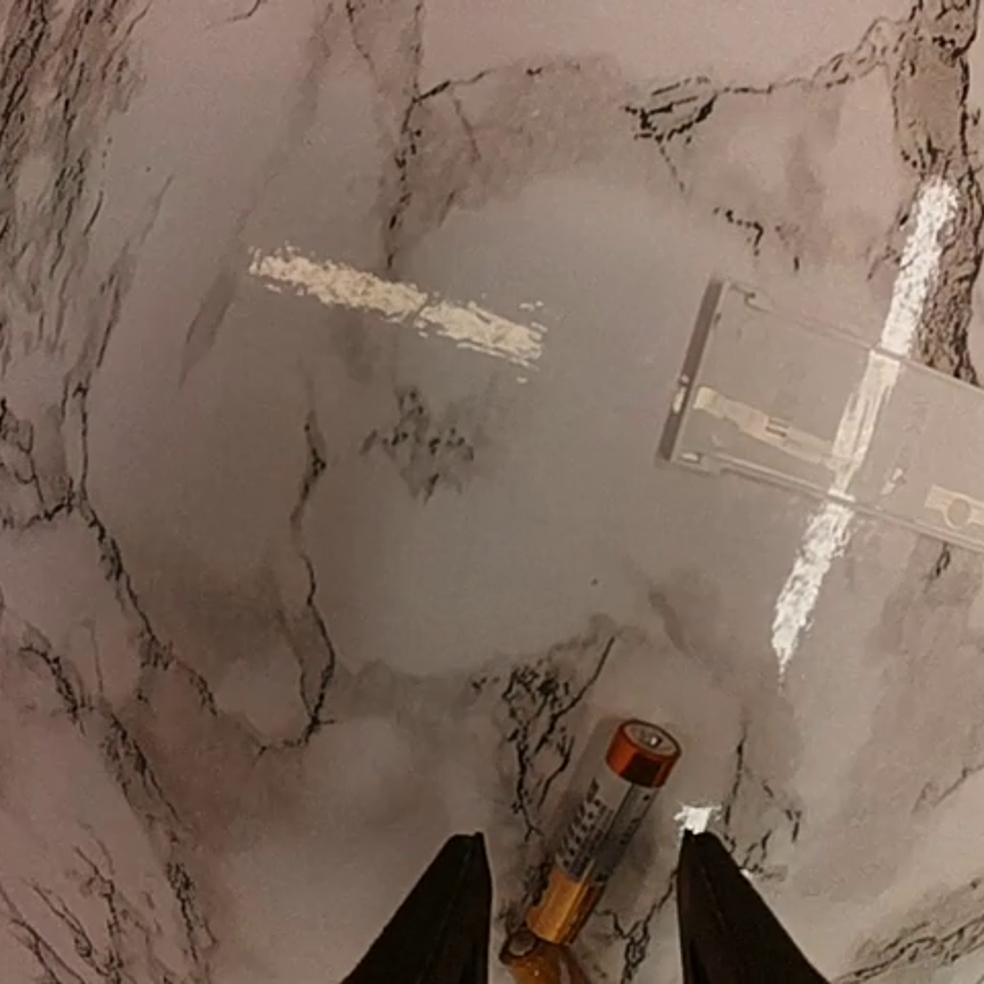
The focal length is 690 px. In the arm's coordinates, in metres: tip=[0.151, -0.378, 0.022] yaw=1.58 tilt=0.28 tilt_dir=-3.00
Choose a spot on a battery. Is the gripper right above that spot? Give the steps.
Battery: pixel (642, 753)
Spot straight below the gripper: (585, 841)
Error right in the image ≈ 0.009 m
Error up in the image ≈ 0.017 m
Image right, in the arm's axes = (cos(yaw), sin(yaw)) = (cos(1.58), sin(1.58)) = (-0.009, 1.000)
Image up, in the arm's axes = (-sin(yaw), cos(yaw)) = (-1.000, -0.009)
Move = error right × image right + error up × image up = 0.009 × (-0.009, 1.000) + 0.017 × (-1.000, -0.009) = (-0.017, 0.009) m
Goal = tip + move = (0.151, -0.378) + (-0.017, 0.009) = (0.134, -0.369) m
Distance to move = √((-0.017)² + 0.009²) = 0.019 m
Lined up (within 0.02 m)? 0.019 < 0.02, so yes
